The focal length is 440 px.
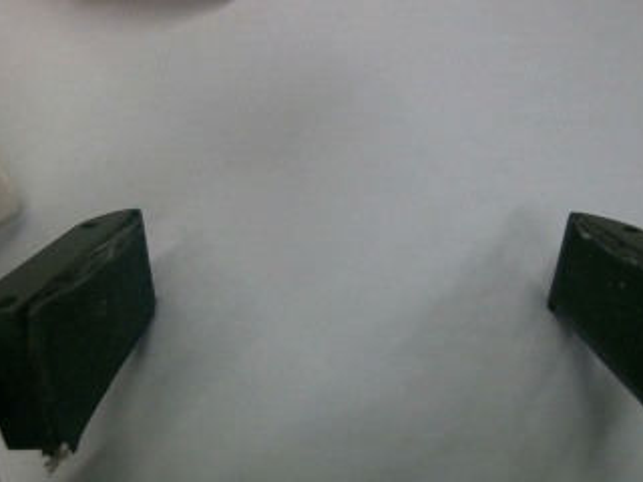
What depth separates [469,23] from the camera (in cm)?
13.5

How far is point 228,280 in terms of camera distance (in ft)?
0.326

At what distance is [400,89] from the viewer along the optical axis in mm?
123

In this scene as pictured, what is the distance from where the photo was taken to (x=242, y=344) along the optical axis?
0.094m

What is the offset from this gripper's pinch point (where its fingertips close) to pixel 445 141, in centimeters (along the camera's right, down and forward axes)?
(2.8, -2.2, 0.9)

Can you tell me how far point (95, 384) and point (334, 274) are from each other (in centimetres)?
5.2

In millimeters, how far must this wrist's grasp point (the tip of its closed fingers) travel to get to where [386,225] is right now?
11

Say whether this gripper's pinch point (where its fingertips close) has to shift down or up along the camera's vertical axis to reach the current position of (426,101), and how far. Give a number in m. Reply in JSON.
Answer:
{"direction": "up", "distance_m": 0.035}

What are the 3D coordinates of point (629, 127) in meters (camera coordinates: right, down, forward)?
(0.086, -0.032, 0.120)

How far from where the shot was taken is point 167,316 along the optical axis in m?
0.096

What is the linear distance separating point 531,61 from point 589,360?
0.286 ft

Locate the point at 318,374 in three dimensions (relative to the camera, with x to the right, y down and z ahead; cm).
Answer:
(-0.1, 2.8, 9.1)

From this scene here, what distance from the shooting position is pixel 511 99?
0.123 metres

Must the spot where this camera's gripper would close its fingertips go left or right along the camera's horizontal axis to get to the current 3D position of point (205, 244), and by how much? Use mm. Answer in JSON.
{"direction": "left", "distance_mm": 32}

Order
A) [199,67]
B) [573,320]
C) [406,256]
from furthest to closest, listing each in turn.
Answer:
1. [199,67]
2. [406,256]
3. [573,320]

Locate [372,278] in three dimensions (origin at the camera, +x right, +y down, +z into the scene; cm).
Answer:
(1.2, 0.9, 10.1)

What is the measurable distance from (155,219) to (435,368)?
73mm

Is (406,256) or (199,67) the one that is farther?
(199,67)

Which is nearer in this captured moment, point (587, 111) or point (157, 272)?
point (157, 272)

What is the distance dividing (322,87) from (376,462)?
0.095 metres

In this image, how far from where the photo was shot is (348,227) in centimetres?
10.5

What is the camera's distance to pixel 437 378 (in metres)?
0.092

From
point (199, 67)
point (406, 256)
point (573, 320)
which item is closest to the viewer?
point (573, 320)

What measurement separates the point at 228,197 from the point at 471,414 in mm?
74

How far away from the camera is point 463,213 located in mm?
108

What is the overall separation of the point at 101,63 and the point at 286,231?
0.076 meters
